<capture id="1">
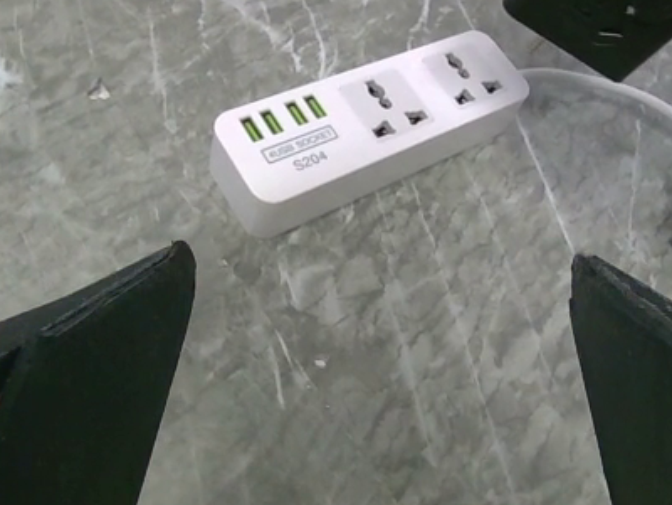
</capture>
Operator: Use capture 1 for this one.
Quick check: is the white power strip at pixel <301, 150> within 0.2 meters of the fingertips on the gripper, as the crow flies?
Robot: Yes
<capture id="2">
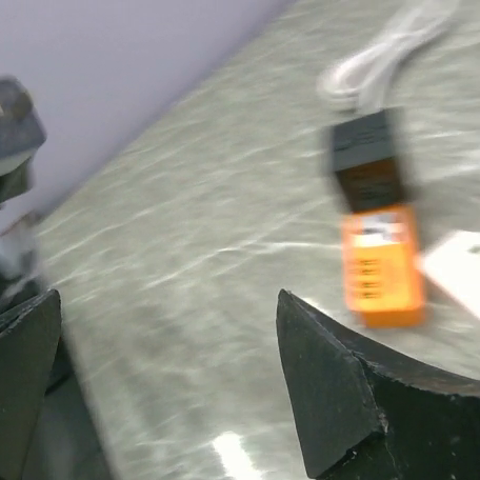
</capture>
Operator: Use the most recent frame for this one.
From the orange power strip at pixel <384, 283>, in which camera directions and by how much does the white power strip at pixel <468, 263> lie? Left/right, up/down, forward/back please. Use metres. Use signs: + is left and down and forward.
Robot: (-0.051, -0.017, -0.024)
